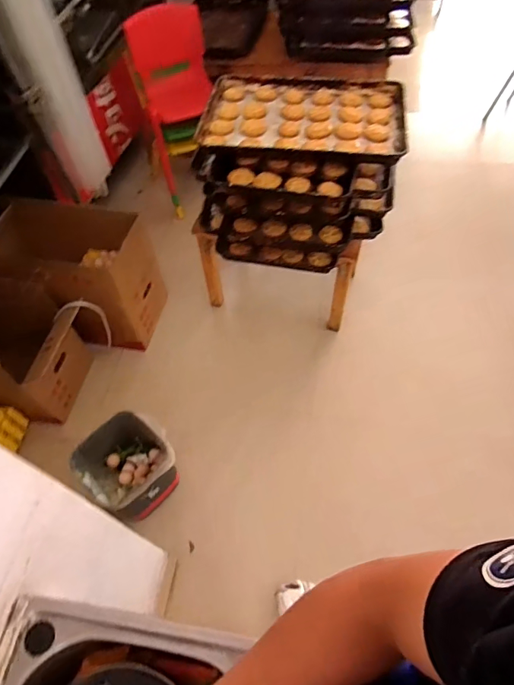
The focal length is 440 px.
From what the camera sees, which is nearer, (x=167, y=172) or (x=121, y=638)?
(x=121, y=638)

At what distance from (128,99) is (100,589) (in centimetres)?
206.3

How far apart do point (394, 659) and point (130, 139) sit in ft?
7.235

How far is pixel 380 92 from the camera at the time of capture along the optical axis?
1.340m

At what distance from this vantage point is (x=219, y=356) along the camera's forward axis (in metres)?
1.859

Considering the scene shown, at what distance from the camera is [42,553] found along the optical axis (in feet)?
2.118

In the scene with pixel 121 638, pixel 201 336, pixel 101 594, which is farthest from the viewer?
pixel 201 336

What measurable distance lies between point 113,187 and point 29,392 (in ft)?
3.924

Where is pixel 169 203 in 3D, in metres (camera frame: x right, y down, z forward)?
(-0.443, -0.710, 2.234)

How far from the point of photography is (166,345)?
1769mm

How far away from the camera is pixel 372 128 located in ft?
4.079

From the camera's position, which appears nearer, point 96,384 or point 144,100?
point 96,384

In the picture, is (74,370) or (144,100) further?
(144,100)

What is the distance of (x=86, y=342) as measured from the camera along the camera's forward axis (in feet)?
5.380

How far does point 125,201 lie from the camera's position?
2.194 meters

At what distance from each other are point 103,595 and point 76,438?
32.25 inches

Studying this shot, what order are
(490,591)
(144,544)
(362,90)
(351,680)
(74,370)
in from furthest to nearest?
(74,370), (362,90), (144,544), (351,680), (490,591)

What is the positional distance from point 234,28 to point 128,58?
57.7 cm

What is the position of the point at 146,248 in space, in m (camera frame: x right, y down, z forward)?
(-0.402, -0.341, 1.594)

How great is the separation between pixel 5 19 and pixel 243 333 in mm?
1283

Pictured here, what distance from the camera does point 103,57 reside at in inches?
74.21

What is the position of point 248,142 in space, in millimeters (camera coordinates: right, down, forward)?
(-25, -570, 1248)

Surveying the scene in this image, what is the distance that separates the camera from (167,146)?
74.21 inches
